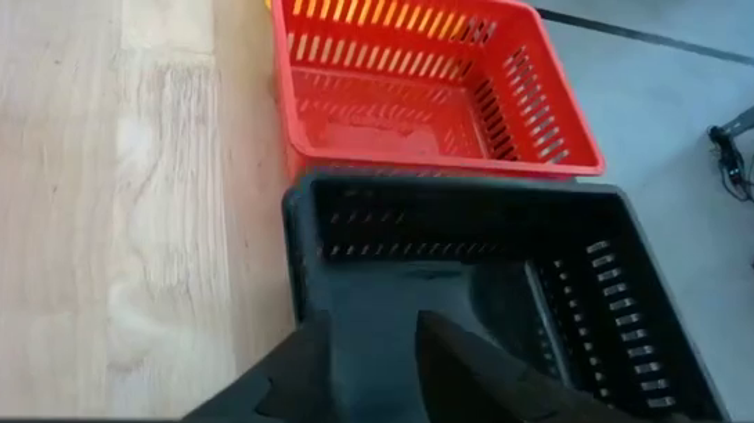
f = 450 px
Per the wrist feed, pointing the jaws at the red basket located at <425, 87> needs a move up.
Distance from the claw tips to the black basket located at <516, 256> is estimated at 5.6 inches.
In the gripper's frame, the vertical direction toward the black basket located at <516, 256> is down.
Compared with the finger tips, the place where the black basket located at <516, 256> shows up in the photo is higher.
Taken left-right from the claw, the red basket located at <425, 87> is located 1.8 inches right.
